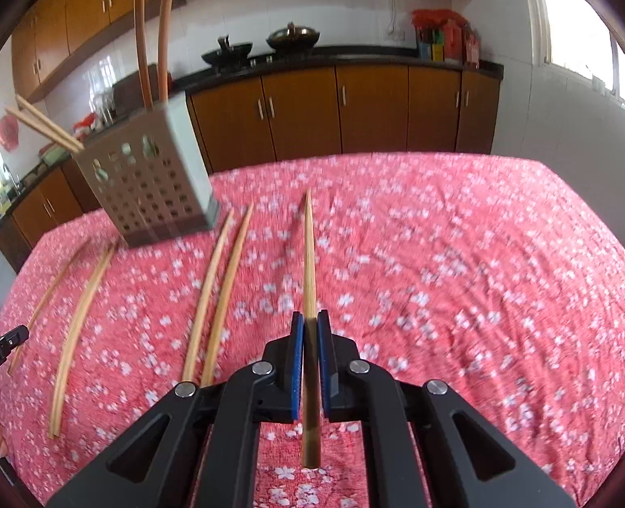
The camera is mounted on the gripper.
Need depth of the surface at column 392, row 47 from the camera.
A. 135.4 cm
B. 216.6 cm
A
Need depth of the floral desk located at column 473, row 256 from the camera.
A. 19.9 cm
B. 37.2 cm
A
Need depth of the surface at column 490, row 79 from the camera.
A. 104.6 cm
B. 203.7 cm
A
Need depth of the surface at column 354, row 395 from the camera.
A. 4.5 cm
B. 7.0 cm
B
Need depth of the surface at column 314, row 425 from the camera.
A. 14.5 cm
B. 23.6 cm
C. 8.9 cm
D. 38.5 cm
C
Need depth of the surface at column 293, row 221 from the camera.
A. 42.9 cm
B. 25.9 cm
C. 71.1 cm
B
